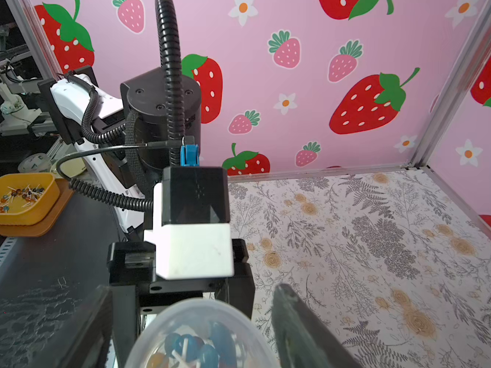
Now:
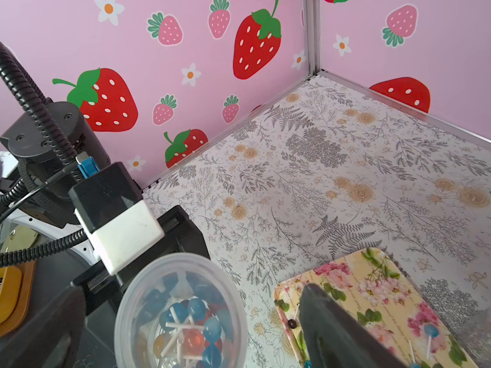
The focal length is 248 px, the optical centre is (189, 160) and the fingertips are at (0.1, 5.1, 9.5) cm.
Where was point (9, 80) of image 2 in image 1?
[164, 35]
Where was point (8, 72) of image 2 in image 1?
[167, 27]
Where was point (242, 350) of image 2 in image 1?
out of view
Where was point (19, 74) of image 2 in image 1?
[175, 33]
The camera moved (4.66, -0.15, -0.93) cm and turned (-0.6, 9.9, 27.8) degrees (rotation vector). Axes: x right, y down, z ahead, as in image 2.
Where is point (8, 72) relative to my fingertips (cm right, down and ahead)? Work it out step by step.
Same point in image 1: (167, 27)
Lens distortion: small, but non-square pixels can throw off triangulation
Estimated depth ≈ 15.6 cm
Right of the camera ≈ -11.5 cm
Down from the camera ≈ -5.2 cm
From the fingertips = (right, down, depth) - fingertips = (-11.5, -5.2, 15.6) - (0.1, 5.1, 9.5) = (-11.6, -10.3, 6.1) cm
Between the fingers? no
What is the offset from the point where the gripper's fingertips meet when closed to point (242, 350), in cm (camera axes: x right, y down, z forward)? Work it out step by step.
Same point in image 1: out of view, so can't triangulate
Estimated depth ≈ 11.4 cm
Right of the camera ≈ 2.4 cm
Down from the camera ≈ 8.2 cm
From the fingertips = (right, down, depth) - fingertips = (2.4, 8.2, 11.4) - (0.1, 5.1, 9.5) = (2.3, 3.1, 1.9) cm
Between the fingers? no
